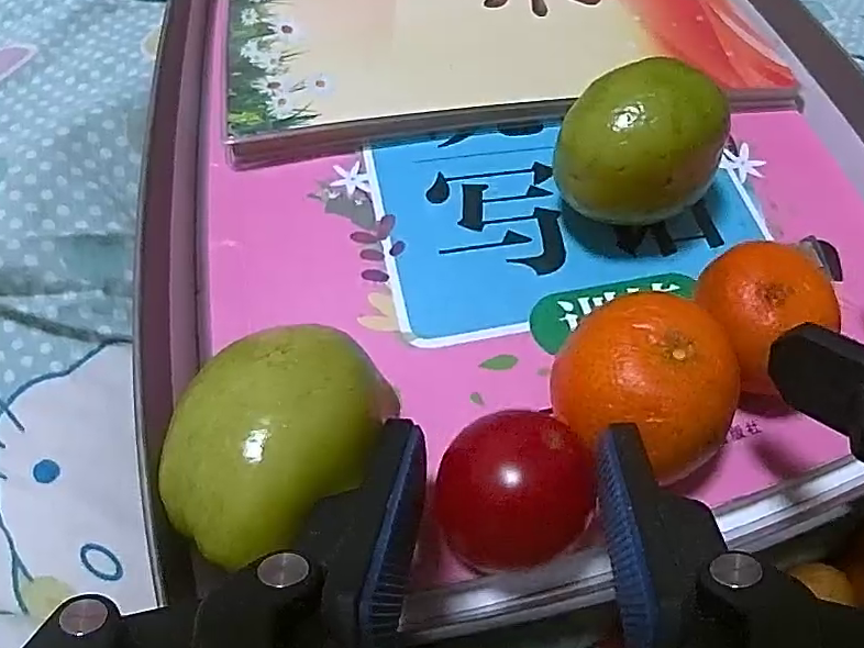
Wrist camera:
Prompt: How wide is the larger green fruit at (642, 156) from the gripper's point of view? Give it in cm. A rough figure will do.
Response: About 4 cm.

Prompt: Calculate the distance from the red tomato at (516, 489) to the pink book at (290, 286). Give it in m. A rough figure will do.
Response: About 0.08 m.

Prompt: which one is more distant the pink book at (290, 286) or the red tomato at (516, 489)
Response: The pink book.

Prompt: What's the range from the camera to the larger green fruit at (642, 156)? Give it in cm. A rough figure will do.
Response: About 16 cm.

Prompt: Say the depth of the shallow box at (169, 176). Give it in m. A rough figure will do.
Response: About 0.16 m.

